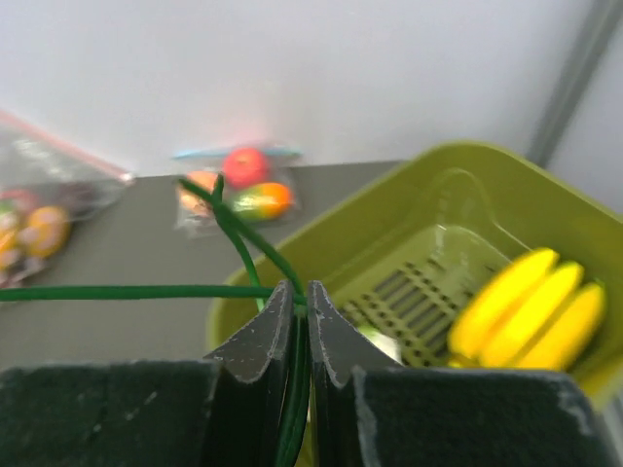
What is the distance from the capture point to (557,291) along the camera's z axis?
40.1 centimetres

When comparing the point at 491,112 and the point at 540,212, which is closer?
the point at 540,212

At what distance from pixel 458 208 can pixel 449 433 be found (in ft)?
1.71

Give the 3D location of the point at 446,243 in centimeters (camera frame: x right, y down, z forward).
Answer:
(18.9, 1.0, 53.3)

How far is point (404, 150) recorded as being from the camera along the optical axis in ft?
2.15

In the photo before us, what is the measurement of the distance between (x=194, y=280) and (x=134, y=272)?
10.4 cm

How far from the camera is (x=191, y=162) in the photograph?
687mm

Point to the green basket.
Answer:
[331,253]

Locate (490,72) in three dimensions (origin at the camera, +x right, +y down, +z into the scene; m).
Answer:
(0.250, -0.230, 0.528)

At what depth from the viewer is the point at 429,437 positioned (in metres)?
0.03

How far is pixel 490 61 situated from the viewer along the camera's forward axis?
51.5 cm

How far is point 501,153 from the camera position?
0.42 meters

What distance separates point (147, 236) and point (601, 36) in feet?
2.26

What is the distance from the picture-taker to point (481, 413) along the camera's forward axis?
32 millimetres

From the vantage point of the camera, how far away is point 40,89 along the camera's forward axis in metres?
0.58

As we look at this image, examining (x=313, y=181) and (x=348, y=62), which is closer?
(x=348, y=62)

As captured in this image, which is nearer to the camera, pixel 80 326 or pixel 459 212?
pixel 459 212

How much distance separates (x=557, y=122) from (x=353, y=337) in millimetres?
614
